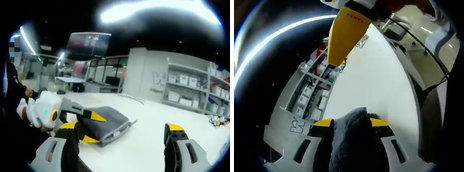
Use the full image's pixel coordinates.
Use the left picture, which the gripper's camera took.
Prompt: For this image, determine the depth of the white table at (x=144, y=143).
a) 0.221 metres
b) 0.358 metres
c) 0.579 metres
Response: a

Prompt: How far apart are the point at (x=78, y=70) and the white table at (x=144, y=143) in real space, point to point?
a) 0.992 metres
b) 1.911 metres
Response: a

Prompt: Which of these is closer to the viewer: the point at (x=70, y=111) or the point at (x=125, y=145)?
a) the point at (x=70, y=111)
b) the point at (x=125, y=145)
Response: a

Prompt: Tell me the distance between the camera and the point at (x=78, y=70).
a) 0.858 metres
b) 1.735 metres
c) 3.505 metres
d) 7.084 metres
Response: a

